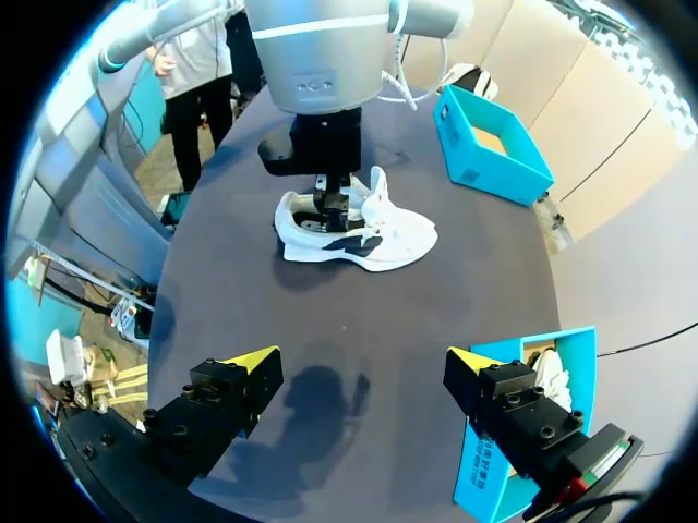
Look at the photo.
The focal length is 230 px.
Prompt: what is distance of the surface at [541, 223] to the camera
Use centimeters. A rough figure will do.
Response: The depth is 170 cm.

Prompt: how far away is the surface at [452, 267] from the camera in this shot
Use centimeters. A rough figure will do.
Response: It's about 45 cm away.

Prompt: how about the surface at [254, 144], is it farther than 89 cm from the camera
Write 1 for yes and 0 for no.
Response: 0

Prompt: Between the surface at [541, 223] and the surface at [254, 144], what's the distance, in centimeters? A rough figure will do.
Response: Around 233 cm, point to point.

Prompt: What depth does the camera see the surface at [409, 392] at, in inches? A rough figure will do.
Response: Approximately 14 in.

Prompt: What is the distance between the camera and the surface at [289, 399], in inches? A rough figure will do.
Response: 13 in.

